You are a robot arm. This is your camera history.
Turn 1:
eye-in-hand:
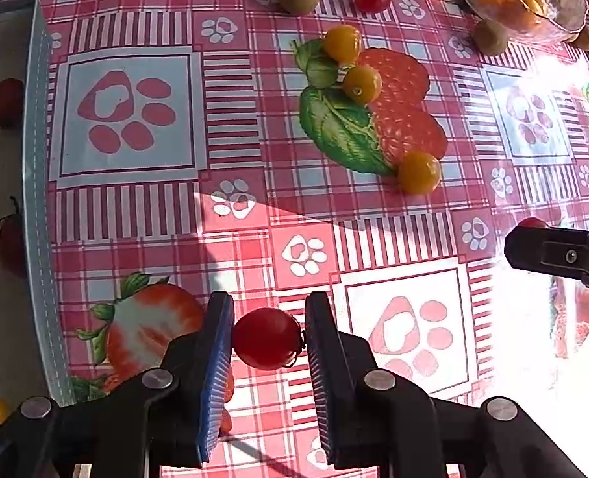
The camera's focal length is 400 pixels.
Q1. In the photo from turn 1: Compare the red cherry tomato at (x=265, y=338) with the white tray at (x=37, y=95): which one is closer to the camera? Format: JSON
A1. {"estimate": "red cherry tomato"}

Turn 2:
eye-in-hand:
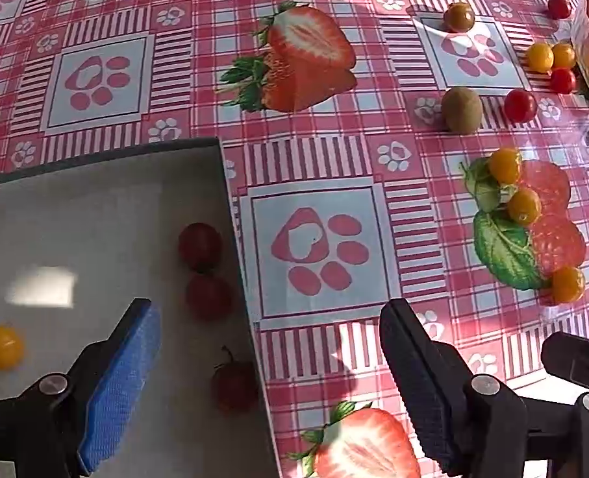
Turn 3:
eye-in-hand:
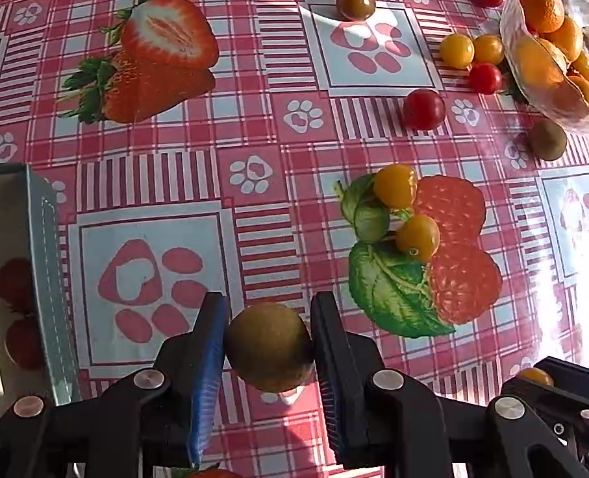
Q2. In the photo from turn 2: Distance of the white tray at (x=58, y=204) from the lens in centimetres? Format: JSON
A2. {"estimate_cm": 19.7}

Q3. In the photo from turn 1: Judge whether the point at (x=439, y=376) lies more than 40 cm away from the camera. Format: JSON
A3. {"estimate": false}

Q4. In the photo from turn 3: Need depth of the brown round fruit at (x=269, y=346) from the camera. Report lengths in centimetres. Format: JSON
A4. {"estimate_cm": 10.8}

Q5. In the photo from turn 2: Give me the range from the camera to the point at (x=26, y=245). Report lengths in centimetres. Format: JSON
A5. {"estimate_cm": 19.2}

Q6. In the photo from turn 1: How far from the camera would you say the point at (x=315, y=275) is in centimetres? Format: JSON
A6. {"estimate_cm": 18.3}

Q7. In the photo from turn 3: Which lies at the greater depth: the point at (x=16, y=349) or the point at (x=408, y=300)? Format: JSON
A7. {"estimate": "point at (x=408, y=300)"}

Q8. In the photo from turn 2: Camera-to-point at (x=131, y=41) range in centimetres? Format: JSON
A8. {"estimate_cm": 23.1}

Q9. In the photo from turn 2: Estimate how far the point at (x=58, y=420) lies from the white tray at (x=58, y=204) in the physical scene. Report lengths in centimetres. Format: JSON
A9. {"estimate_cm": 16.6}

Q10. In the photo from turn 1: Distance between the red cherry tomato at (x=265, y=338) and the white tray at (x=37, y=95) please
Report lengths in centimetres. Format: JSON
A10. {"estimate_cm": 14.0}

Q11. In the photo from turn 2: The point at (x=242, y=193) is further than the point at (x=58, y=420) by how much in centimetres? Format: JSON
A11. {"estimate_cm": 14.3}

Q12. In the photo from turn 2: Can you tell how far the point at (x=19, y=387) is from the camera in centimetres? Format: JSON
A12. {"estimate_cm": 17.4}

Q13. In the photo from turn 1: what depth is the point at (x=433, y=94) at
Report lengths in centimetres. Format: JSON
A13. {"estimate_cm": 21.7}

